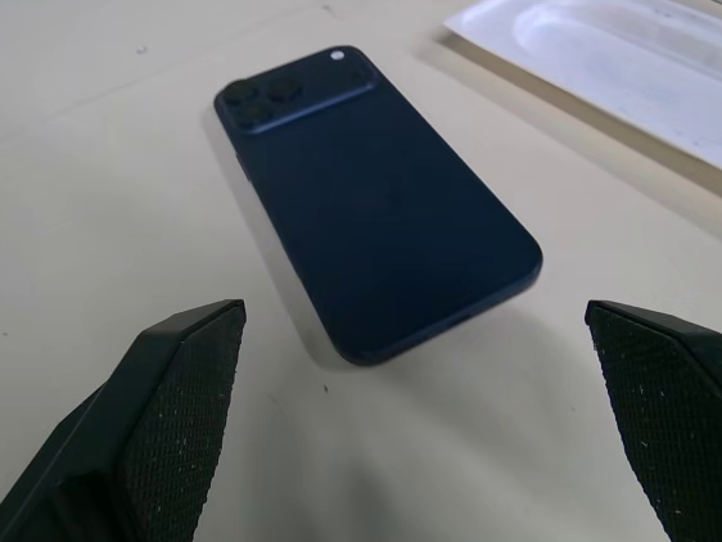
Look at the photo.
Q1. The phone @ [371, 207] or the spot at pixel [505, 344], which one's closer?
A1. The spot at pixel [505, 344] is closest.

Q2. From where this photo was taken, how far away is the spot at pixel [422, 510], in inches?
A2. About 5.0in.

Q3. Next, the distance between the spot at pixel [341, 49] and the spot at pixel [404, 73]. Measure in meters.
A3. About 0.031m, straight-line.

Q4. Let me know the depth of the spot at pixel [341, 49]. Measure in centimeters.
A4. About 23.3cm from the camera.

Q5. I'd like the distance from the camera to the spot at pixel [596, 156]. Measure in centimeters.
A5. It's about 19.2cm away.

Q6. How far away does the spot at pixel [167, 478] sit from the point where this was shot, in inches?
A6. About 2.6in from the camera.

